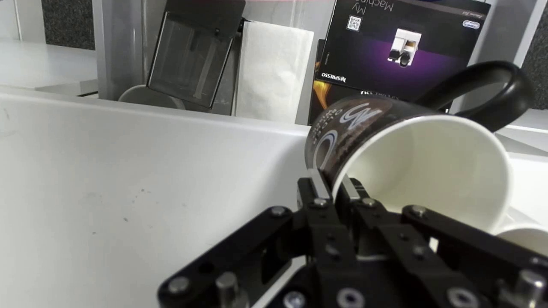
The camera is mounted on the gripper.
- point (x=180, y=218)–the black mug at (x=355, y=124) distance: 21.3 cm.
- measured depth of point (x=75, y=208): 30.0 cm.
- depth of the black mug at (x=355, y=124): 16.7 cm.
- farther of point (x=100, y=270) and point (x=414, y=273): Point (x=100, y=270).
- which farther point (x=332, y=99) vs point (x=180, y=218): Point (x=332, y=99).
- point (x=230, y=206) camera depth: 29.8 cm.
